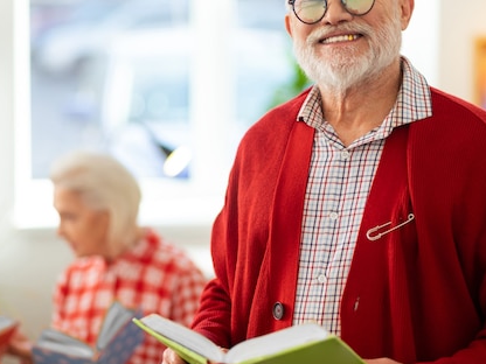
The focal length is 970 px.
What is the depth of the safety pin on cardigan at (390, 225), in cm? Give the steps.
Opposite edges: (366, 237), (414, 216)
Real size ~ 8.3 cm
Size in the image = sqrt((414 - 366)**2 + (237 - 216)**2) = 52 px
Depth = focal length * real size / size in the image = 970 * 8.3 / 52 = 154.8 cm
